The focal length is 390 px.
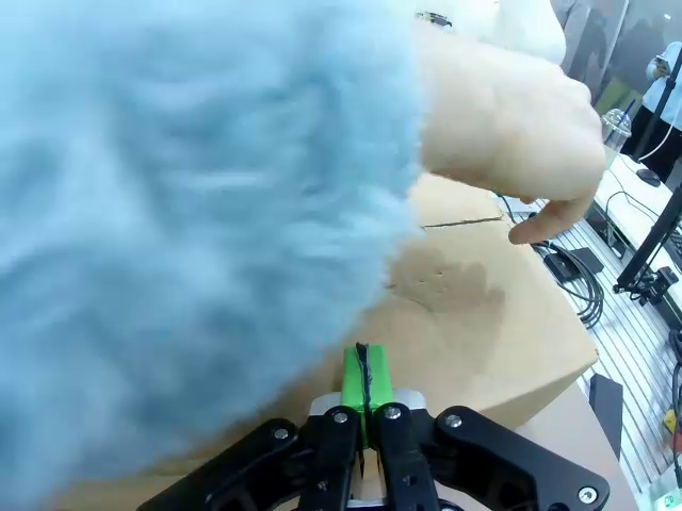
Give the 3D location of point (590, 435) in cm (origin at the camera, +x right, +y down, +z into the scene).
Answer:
(21.9, 15.3, 26.0)

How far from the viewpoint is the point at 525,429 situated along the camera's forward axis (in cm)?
26.1

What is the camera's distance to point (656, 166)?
1139mm

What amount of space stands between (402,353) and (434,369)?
0.02 meters

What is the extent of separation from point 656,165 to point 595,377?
124.9cm

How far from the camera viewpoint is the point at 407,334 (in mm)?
190

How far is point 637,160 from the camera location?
1077mm

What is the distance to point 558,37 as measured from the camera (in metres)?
0.47

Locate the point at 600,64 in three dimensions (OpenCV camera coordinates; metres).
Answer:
(2.054, -1.536, 2.248)

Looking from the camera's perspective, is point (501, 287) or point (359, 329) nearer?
point (359, 329)

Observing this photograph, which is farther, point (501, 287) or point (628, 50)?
point (628, 50)

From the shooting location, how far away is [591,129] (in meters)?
0.14

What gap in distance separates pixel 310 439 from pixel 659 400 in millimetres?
681

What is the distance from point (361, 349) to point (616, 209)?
0.90 metres

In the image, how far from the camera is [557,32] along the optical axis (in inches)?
18.28

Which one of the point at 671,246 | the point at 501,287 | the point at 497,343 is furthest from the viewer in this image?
the point at 671,246

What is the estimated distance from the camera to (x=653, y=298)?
0.62 m

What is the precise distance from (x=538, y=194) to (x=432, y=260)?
9.5 centimetres

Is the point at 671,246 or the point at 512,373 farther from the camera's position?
the point at 671,246

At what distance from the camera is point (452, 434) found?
91mm

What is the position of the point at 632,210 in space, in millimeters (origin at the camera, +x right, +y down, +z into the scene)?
(744, -126, 772)

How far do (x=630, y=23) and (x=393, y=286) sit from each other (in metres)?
3.17

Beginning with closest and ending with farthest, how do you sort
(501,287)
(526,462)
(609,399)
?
1. (526,462)
2. (501,287)
3. (609,399)
